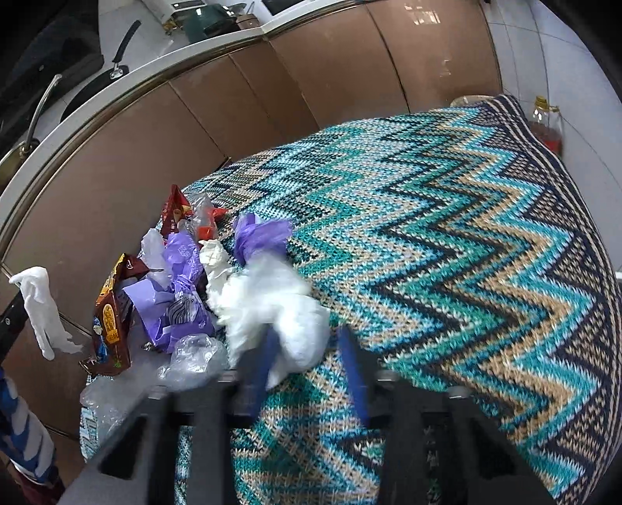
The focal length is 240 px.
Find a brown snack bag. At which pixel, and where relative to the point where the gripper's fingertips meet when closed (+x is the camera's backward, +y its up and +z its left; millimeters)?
(113,315), offset (17, 8, 123)

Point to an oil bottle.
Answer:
[546, 124]

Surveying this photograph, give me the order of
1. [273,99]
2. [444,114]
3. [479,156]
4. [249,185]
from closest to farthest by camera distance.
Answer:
[479,156] < [444,114] < [249,185] < [273,99]

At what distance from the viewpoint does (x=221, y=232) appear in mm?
246

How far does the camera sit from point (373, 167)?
0.193 m

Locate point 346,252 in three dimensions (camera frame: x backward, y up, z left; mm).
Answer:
(-153, 11, -25)

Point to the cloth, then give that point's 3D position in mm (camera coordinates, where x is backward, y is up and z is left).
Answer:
(446, 241), at (-122, 17, -81)

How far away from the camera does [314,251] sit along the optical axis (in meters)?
0.167

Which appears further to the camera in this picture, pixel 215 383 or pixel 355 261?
pixel 355 261

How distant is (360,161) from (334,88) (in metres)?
0.936

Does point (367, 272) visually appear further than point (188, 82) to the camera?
No

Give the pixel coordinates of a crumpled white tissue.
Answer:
(271, 306)

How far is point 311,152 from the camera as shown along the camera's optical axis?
255mm

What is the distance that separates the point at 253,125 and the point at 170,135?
1.061ft

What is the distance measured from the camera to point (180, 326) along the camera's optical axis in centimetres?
13.1

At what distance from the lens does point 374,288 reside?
0.422ft

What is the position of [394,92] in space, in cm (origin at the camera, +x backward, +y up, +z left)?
(-75.0, 74.6, -36.5)

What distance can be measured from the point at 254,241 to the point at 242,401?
4.23 inches

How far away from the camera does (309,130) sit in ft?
3.181

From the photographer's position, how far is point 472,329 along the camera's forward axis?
90 mm

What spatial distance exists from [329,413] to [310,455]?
0.98 inches
